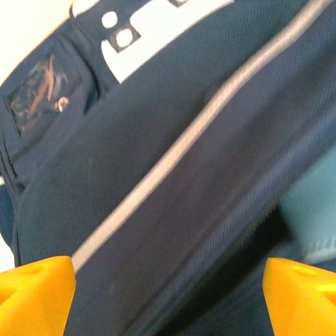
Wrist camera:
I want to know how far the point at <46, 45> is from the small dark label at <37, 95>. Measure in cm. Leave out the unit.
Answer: 5.8
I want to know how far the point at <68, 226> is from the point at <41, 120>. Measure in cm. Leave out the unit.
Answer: 13.5
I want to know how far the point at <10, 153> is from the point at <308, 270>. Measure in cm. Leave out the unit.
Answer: 28.7
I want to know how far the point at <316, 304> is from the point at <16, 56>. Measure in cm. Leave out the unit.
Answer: 50.2
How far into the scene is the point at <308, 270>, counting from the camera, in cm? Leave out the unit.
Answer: 8.1
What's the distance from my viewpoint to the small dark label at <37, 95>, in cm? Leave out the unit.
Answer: 28.5
